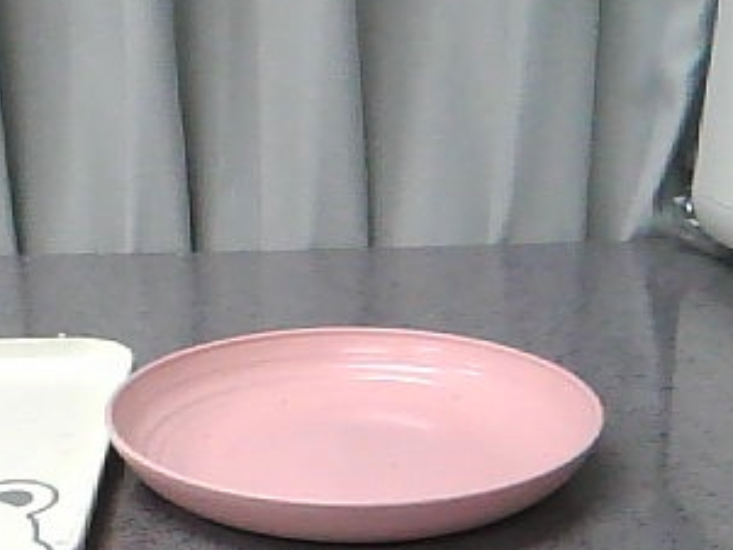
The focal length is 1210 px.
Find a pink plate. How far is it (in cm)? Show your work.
Pixel: (329, 434)
Edge pixels: (113, 434), (597, 434)
Apparent size = 597 - 113 = 484 px
Physical size ≈ 18.5 cm
Distance = focal length · physical size / apparent size = 1210 · 18.5 / 484 = 46.2 cm
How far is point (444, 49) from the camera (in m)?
0.839
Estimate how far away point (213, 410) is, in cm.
52.9
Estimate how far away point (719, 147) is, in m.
0.747
